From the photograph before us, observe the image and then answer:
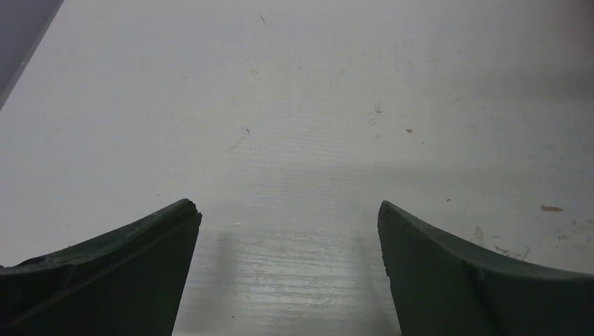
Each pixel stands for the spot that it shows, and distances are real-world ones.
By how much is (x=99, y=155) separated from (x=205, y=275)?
11.6 centimetres

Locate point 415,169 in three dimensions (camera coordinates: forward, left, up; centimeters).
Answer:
(19.9, -7.9, 0.1)

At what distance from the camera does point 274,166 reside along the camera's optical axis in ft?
0.663

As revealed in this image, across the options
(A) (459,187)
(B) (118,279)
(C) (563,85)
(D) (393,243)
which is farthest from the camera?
(C) (563,85)

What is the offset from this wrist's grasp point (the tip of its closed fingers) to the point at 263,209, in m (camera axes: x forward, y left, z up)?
(0.040, 0.015, -0.007)

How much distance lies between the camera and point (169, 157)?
207 millimetres

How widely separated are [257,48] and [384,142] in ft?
0.427

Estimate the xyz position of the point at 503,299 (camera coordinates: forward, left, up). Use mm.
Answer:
(61, -42, -26)

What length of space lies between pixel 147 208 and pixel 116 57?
5.59 inches

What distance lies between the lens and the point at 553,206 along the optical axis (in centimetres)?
18.5

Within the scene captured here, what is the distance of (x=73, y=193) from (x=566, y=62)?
37.4cm

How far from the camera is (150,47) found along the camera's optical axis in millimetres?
253

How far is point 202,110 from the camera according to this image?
22.3 cm

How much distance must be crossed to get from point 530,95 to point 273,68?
0.637 feet

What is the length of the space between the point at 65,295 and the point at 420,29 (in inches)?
11.32

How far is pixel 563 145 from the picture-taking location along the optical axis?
20.3 centimetres

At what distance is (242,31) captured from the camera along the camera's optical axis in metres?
0.259

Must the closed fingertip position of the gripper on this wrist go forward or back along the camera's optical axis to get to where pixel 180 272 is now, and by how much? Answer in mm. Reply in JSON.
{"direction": "back", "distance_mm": 25}

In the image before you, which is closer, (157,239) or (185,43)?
(157,239)

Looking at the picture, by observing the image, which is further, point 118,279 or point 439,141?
point 439,141

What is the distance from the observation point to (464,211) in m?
0.185

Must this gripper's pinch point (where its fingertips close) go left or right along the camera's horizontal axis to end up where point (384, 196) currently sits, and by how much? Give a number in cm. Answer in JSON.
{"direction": "right", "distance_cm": 6.1}

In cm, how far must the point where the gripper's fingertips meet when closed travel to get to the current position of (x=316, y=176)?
5.5

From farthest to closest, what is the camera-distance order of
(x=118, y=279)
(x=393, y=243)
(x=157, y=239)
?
(x=393, y=243) > (x=157, y=239) > (x=118, y=279)

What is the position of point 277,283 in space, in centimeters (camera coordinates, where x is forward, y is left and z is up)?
(17.0, 1.0, -6.3)

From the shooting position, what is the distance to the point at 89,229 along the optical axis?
18.6cm

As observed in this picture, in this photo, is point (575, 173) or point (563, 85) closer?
point (575, 173)
